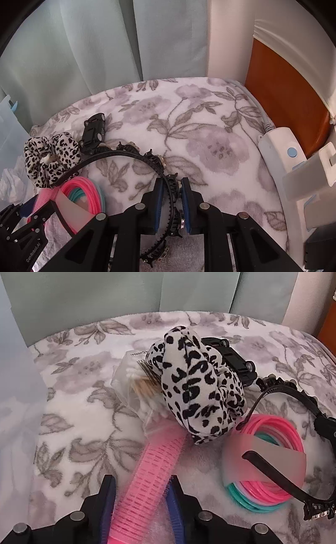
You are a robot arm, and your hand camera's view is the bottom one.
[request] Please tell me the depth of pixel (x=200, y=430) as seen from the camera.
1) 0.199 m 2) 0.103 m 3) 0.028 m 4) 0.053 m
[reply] 2) 0.103 m
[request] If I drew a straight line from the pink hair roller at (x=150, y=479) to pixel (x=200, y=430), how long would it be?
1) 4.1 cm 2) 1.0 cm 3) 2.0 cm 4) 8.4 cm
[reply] 1) 4.1 cm
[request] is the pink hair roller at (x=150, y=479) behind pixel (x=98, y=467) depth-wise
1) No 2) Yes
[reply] 1) No
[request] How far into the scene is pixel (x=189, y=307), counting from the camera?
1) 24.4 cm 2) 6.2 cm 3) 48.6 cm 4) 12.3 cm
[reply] 1) 24.4 cm
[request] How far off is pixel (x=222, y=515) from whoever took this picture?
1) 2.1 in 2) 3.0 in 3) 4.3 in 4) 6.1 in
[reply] 3) 4.3 in
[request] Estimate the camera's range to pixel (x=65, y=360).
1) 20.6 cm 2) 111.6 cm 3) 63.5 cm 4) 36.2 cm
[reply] 1) 20.6 cm
